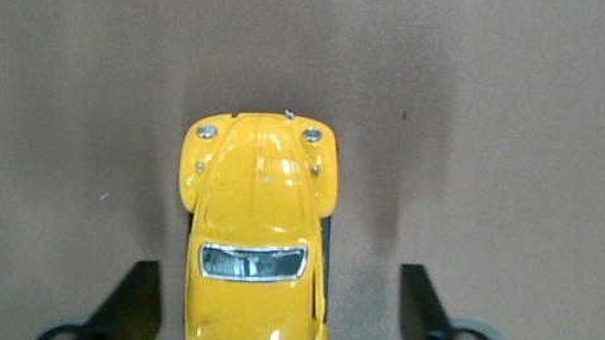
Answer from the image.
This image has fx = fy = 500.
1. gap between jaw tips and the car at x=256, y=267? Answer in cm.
3.4 cm.
